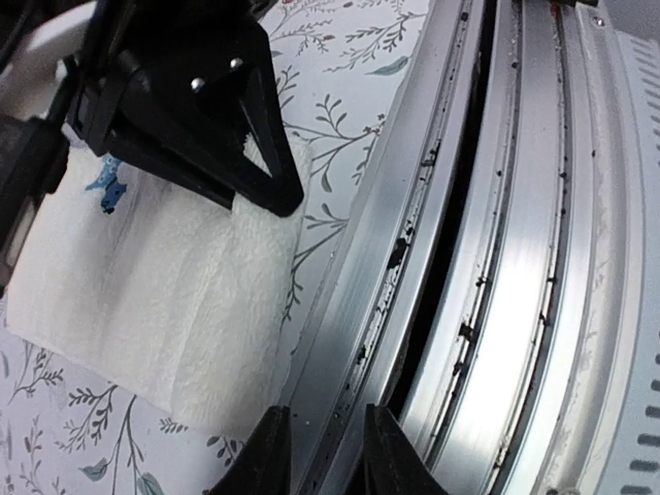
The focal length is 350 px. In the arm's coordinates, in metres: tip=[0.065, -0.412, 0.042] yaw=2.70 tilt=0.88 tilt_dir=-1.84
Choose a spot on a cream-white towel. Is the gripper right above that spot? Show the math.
Cream-white towel: at (157, 288)
Going straight down, the gripper lands at: (347, 412)
Gap right in the image ≈ -0.097 m
Gap up in the image ≈ 0.055 m
Image right, in the arm's axes = (cos(yaw), sin(yaw)) = (cos(2.70), sin(2.70)) = (-0.904, 0.427)
Image up, in the arm's axes = (-sin(yaw), cos(yaw)) = (-0.427, -0.904)
Move = gap right × image right + gap up × image up = -0.097 × (-0.904, 0.427) + 0.055 × (-0.427, -0.904) = (0.064, -0.091) m
Target = tip + move = (0.065, -0.412) + (0.064, -0.091) = (0.129, -0.503) m
Length of the move = √(0.064² + (-0.091)²) = 0.111 m
Lined up (within 0.02 m)? 0.111 ≥ 0.02, so no
